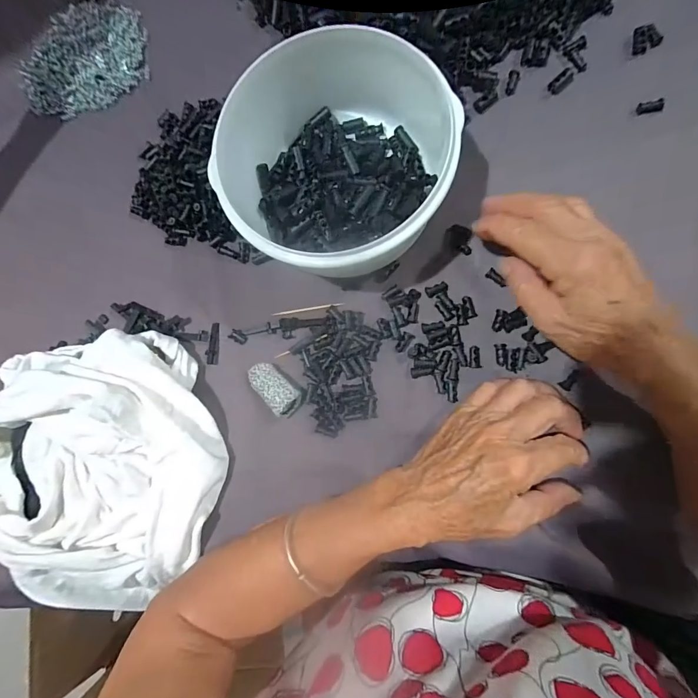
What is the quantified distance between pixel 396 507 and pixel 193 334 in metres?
0.218

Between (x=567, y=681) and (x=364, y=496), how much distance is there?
14.4cm

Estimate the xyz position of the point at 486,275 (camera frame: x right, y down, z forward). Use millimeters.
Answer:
(108, -57, 299)

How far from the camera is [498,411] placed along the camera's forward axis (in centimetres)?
24.9

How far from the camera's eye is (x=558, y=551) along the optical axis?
0.278 meters

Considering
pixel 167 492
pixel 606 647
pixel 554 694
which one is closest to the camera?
pixel 554 694

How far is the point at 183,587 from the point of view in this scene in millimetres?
267

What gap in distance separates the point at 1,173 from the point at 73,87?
125mm

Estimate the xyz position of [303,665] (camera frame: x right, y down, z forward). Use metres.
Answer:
(-0.030, 0.215, 0.258)

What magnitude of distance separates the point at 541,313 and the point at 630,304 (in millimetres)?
44

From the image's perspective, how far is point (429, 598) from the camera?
0.272 m

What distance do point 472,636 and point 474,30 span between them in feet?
1.465

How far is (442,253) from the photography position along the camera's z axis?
0.306 metres

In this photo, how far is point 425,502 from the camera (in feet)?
0.790

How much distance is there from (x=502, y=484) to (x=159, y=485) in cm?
24.4

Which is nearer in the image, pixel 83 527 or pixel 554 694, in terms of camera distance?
pixel 554 694

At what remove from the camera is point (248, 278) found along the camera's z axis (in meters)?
0.328

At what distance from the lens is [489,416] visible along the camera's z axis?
24.9 centimetres

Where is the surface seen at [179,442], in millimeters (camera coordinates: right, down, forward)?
(-128, 71, 288)

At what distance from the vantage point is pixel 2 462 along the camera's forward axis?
315mm

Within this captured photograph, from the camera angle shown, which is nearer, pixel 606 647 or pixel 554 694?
pixel 554 694

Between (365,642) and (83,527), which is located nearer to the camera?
(365,642)

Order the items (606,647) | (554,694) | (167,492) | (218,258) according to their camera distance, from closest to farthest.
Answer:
(554,694) → (606,647) → (167,492) → (218,258)
